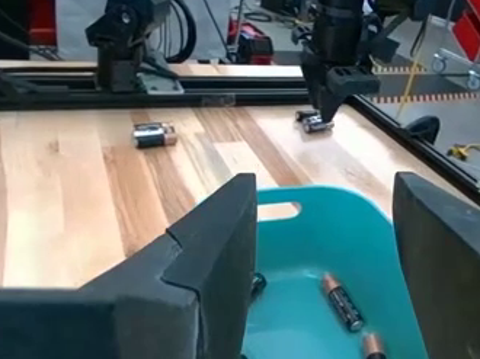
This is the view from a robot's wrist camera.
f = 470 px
Is the target, the teal tray seen at <336, 240>, left or right of where the fingers are? Right.
In gripper terms, how much left/right and up/down until the tool tip points at the Duracell battery seen at <339, 301>? 0.038 meters to the right, 0.206 meters down.
In the camera on the hand, the teal tray seen at <336, 240> is how much up or down from the gripper center line? 0.177 meters down.
How far forward must the end effector still travel before its fingertips draw level with the Duracell battery seen at <339, 301>? ~0.193 meters.
